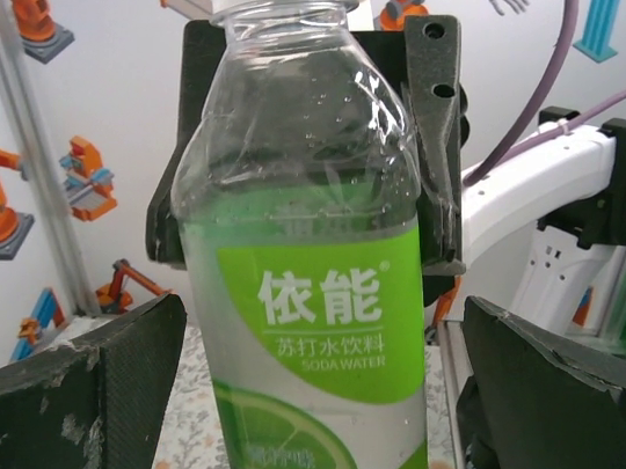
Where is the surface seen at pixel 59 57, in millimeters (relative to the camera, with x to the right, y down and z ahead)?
(-414, -290, 747)

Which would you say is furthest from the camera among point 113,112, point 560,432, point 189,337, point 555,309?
point 189,337

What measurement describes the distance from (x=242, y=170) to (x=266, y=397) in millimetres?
51

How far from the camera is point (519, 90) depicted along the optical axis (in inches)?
26.24

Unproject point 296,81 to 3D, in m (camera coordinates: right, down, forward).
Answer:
(-0.004, -0.034, 0.102)

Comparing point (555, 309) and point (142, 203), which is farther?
point (142, 203)

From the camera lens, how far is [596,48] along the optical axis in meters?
0.619

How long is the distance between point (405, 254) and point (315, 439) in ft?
0.156

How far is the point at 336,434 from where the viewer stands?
0.335ft

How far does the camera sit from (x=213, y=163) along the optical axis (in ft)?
0.326

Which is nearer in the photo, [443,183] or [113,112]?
[443,183]

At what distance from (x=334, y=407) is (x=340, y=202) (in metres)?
0.046

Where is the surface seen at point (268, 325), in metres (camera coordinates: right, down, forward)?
(-0.010, 0.020, 0.097)

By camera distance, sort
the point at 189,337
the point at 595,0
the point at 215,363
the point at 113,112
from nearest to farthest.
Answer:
1. the point at 215,363
2. the point at 595,0
3. the point at 113,112
4. the point at 189,337

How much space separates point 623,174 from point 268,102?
1.236 feet

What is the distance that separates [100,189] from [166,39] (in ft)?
1.001

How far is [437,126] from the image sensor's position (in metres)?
0.136

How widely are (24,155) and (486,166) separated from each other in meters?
0.793

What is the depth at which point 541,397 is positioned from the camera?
3.68 inches

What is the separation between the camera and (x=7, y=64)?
2.412ft

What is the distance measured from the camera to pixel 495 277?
797 mm

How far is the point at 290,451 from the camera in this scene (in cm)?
10.5

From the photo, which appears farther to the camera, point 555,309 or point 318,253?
point 555,309
